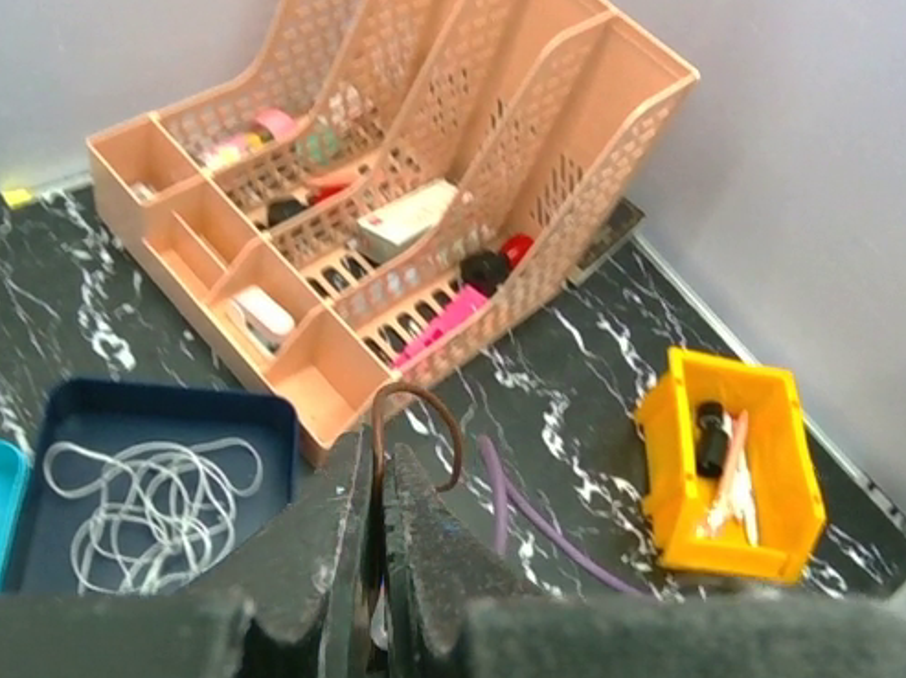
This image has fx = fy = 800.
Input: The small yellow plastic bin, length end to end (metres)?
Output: 0.187
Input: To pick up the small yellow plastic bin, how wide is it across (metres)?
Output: 0.130
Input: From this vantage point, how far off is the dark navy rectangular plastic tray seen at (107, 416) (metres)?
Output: 0.626
